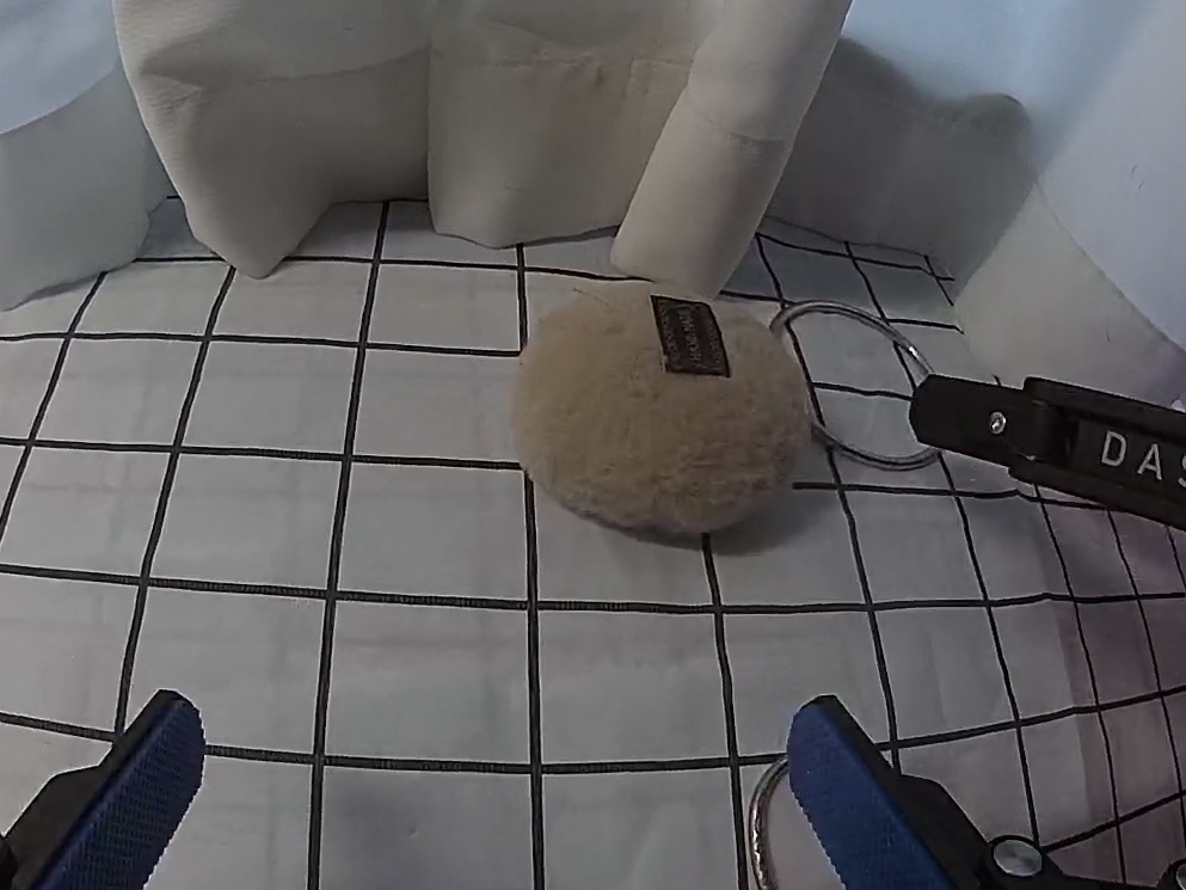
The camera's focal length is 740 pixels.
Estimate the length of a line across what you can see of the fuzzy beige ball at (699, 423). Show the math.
Real size ≈ 7.2 cm
Edge pixels: (517, 378), (801, 448)
Size in the image = √((801 − 517)² + (448 − 378)²) = 292 px
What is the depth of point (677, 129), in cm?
18.9
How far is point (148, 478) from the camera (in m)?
0.180
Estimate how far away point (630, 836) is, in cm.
14.8
